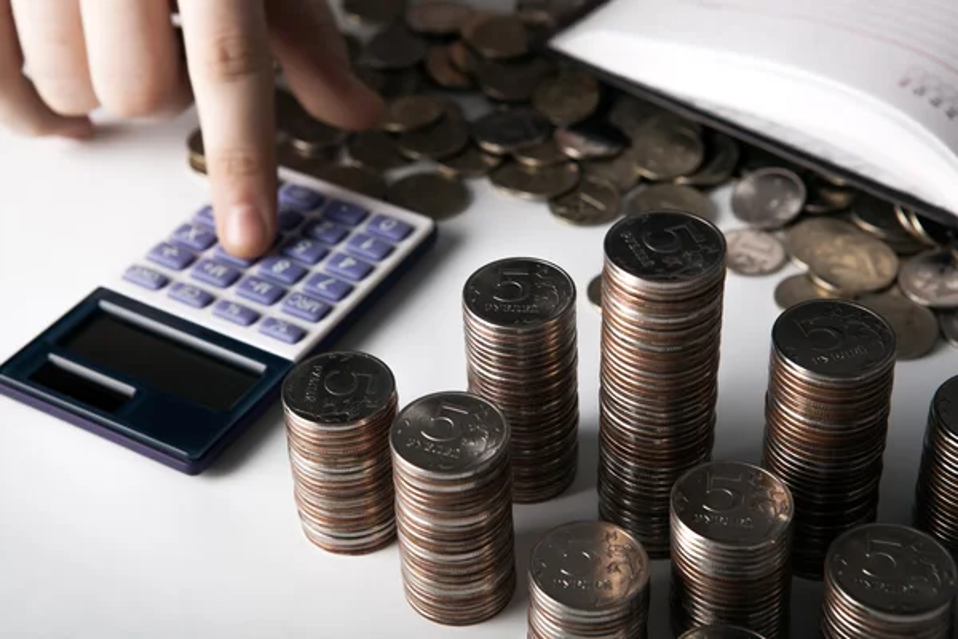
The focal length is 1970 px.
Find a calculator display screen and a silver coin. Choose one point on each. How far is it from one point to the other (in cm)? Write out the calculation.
Calculator display screen: pixel (160, 361), depth ≈ 48.9 cm
Silver coin: pixel (768, 198), depth ≈ 52.8 cm
Difference across the image ≈ 16.3 cm
Depth difference = 52.8 - 48.9 = 3.9 cm
Distance = √(difference across the image² + depth difference²) = √(16.3² + 3.9²) = 16.8 cm
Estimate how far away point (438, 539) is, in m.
0.41
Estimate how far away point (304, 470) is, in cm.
43.2
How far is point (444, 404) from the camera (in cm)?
41.6
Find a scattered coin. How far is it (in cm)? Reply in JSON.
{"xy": [754, 251], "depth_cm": 51.6}
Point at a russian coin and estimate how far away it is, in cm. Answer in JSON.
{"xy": [535, 179], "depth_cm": 54.5}
